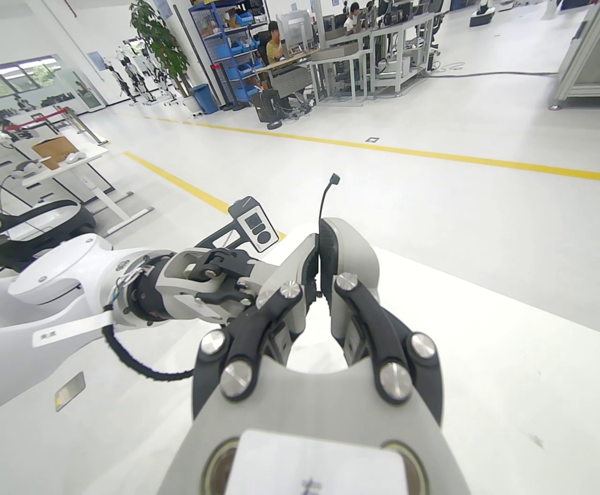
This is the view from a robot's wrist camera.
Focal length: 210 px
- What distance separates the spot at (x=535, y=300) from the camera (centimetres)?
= 96
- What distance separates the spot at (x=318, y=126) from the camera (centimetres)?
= 307
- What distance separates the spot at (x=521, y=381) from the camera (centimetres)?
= 29
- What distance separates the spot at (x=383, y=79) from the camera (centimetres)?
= 329
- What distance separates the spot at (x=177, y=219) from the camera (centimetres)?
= 204
